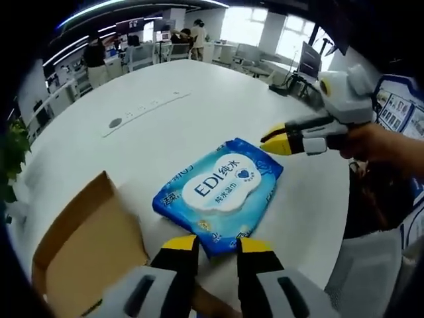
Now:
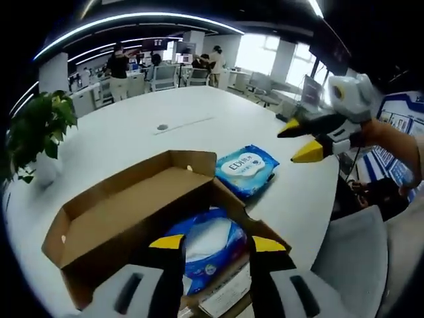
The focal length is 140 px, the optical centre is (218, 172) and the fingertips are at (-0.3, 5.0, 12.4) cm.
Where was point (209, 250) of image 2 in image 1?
out of view
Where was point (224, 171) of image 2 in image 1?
[186, 200]
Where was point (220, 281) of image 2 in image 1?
out of view
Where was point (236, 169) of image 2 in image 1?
[208, 196]
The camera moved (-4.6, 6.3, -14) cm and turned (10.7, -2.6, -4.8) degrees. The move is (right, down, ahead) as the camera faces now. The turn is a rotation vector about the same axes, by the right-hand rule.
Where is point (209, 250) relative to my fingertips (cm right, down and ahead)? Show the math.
Match in image 1: out of view, so can't triangulate
Depth by eye ≈ 16.2 cm
Right of the camera ≈ -1.2 cm
Down from the camera ≈ 10.0 cm
Offset = (right, down, depth) - fingertips = (-1.2, 10.0, 16.2) - (-0.3, 5.0, 12.4) = (-0.9, 5.0, 3.8) cm
Between the fingers? no
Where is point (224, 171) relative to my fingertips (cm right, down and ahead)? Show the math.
Match in image 1: (186, 200)
Lens distortion: small
Without the rotation = (186, 200) rotated by (-10.7, 2.6, 4.8) degrees = (188, 225)
Parallax in y = 225 - 171 = 54 px
Pixels from centre = 225 - 172 = 53 px
Depth = (focal length * move down - pixels from centre * move ahead) / parallax = (140 * 6.3 - 53 * (-14)) / 54 = (882 - (-742)) / 54 = 1624 / 54 = 30.1 cm
Right of the camera ≈ 1.4 cm
Down from the camera ≈ -0.4 cm
Offset = (right, down, depth) - fingertips = (1.4, -0.4, 30.1) - (-0.3, 5.0, 12.4) = (1.7, -5.4, 17.7) cm
Between the fingers? no
